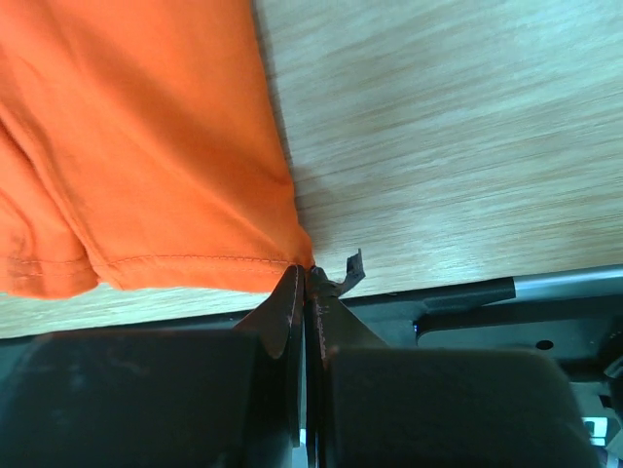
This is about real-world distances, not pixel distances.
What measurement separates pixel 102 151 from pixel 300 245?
8.6 cm

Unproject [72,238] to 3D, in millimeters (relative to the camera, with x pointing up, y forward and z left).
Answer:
(-2, 178, 114)

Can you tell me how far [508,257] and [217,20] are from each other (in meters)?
0.13

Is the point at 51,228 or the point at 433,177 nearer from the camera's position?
the point at 433,177

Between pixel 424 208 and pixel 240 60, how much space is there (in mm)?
80

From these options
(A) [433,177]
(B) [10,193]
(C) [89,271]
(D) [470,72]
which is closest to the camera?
(D) [470,72]

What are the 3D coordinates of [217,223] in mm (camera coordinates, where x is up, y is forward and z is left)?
(4, 155, 39)

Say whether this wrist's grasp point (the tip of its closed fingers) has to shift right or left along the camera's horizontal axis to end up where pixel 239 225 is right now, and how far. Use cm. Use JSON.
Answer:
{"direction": "left", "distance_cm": 2.6}

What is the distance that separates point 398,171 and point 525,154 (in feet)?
0.13

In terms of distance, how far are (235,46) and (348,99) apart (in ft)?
0.13

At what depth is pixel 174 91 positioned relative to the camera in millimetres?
127

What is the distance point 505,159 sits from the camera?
122mm

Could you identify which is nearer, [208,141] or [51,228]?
[208,141]

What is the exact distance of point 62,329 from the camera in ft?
0.85

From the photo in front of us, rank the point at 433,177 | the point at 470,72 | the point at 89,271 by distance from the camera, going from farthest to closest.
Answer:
the point at 89,271, the point at 433,177, the point at 470,72

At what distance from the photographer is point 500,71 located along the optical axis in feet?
0.35

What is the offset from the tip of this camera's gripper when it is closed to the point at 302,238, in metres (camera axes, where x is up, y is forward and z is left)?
(0.016, 0.000, 0.001)

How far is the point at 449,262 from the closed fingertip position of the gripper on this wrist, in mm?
58

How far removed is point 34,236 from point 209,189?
103 millimetres

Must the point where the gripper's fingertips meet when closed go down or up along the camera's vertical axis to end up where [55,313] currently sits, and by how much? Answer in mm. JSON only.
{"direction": "down", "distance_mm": 34}

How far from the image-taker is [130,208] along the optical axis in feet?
0.53

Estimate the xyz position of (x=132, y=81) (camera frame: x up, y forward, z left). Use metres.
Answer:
(0.051, 0.127, 0.060)

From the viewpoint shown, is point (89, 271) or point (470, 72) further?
point (89, 271)

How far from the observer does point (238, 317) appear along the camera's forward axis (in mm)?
204

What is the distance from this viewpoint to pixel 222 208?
0.486 ft

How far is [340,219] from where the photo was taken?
5.97 inches

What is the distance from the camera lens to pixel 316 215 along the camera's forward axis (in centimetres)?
15.3
